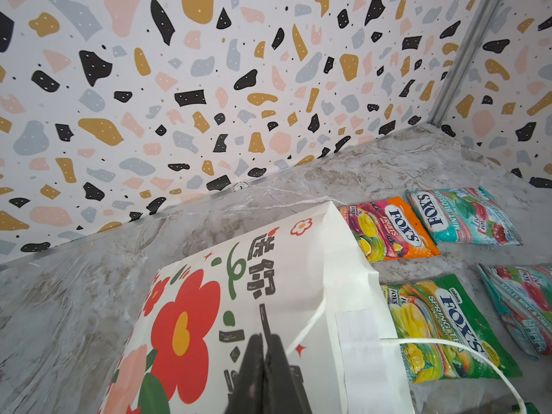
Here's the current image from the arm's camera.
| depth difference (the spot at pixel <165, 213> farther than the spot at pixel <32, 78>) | 7.9 inches. |
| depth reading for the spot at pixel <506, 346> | 12.9 inches. |
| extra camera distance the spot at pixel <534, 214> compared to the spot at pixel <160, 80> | 3.4 inches. |
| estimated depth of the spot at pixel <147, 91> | 15.3 inches. |
